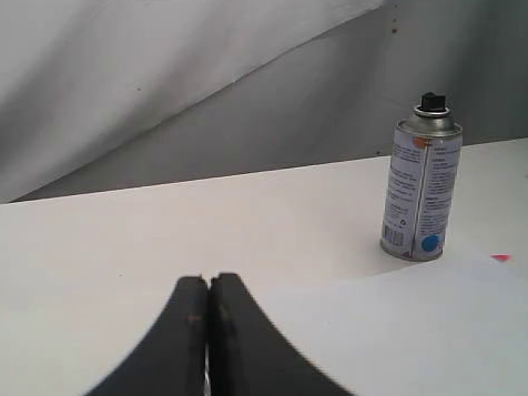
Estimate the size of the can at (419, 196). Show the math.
Actual span ≈ 16.4 cm
Opposite edges: (411, 261), (434, 94)
Apparent span = √((434 - 411)² + (261 - 94)²) = 169 px
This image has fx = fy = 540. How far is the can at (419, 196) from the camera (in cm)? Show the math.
Distance from the camera = focal length · actual span / apparent span = 540 · 16.4 / 169 = 52.4 cm
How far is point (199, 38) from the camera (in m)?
0.940
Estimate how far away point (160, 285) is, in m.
0.511
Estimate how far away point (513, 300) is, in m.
0.478
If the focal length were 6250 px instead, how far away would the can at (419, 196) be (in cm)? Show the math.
Distance from the camera = focal length · actual span / apparent span = 6250 · 16.4 / 169 = 606.5 cm
